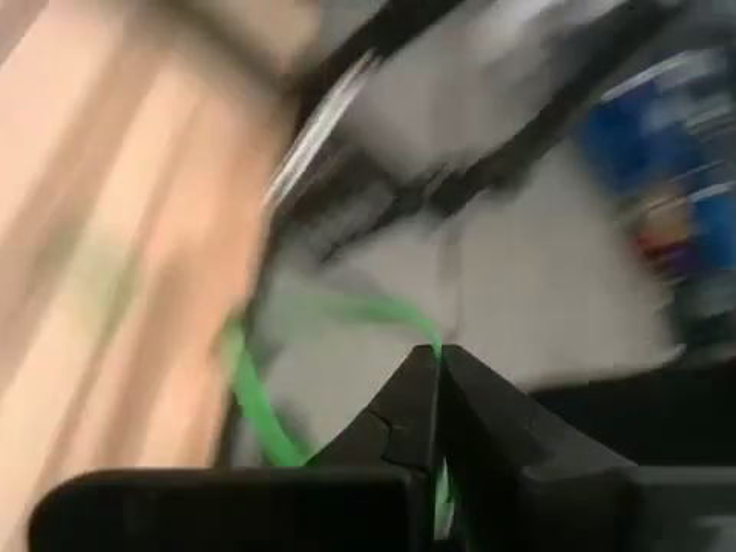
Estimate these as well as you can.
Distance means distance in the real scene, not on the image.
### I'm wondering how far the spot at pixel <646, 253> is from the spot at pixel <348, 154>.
3923 mm

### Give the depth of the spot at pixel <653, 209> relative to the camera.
3801 mm

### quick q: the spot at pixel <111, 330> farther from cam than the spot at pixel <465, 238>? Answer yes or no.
No

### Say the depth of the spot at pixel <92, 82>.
420 mm

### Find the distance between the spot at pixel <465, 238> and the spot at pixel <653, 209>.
2193 mm

